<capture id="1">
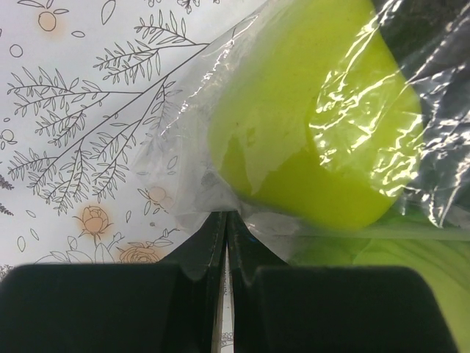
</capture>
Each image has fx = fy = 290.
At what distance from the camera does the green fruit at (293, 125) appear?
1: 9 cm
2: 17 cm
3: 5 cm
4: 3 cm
1
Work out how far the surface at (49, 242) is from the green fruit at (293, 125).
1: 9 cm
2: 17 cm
2
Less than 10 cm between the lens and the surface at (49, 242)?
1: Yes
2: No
2
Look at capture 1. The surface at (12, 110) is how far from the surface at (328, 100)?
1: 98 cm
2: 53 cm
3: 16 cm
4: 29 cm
3
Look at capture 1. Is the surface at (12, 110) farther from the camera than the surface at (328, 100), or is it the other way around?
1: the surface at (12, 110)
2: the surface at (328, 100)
1
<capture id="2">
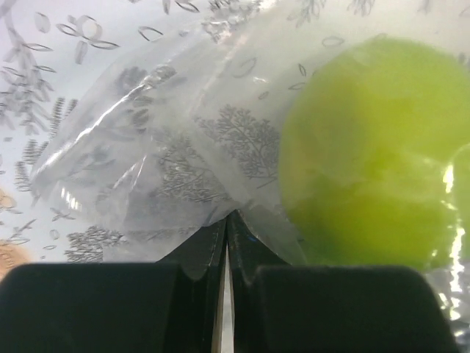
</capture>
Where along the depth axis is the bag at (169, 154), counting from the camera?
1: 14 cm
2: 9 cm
1
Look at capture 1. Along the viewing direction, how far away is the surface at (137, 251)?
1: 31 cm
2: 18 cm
2
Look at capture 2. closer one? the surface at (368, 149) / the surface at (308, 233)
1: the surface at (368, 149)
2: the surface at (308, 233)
1
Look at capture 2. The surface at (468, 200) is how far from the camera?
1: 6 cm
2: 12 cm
2
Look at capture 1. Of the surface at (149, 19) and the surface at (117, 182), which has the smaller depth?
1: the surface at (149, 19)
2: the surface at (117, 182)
1
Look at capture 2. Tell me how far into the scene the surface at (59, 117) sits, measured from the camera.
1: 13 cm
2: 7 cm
1
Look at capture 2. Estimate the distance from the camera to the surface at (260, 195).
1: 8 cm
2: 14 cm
2
